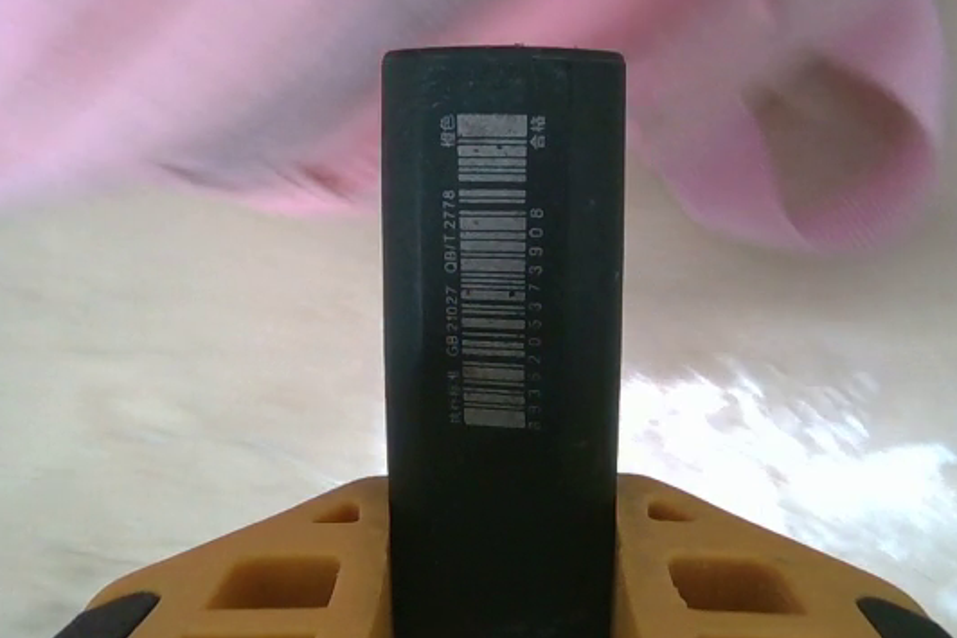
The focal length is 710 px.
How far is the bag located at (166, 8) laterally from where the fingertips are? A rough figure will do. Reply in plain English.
104 mm left.

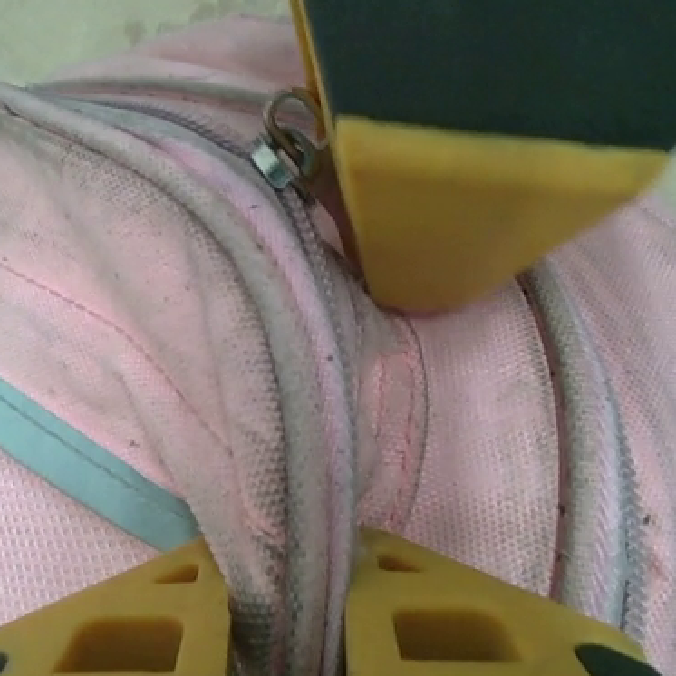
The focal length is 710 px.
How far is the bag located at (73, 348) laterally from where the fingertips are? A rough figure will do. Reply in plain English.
34 mm left.

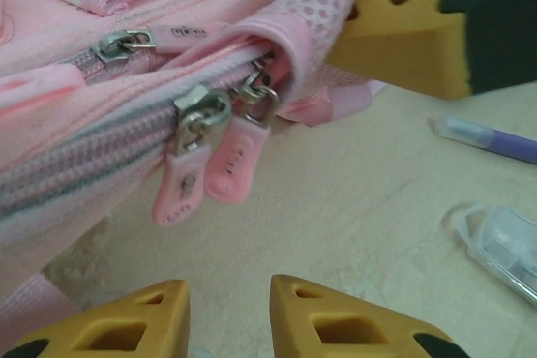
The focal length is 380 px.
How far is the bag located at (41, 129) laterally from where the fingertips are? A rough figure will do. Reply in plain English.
34 mm left.

